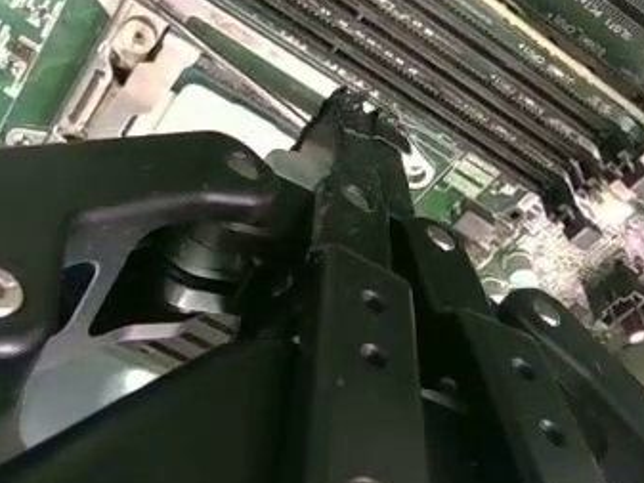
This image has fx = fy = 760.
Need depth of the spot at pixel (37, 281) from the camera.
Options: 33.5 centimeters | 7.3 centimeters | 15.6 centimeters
7.3 centimeters
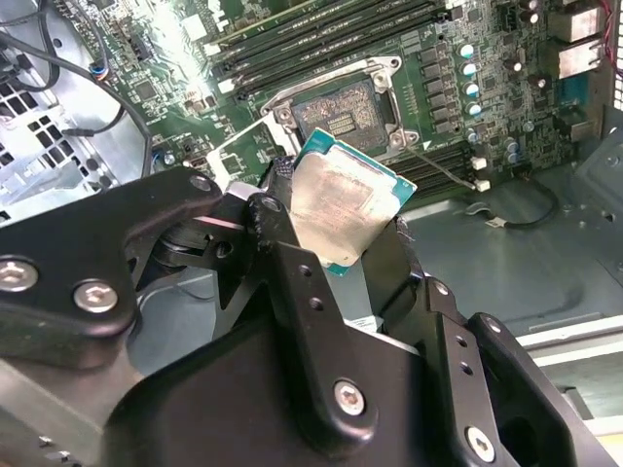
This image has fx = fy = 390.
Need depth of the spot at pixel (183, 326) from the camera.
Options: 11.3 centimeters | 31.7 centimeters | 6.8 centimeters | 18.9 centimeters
31.7 centimeters
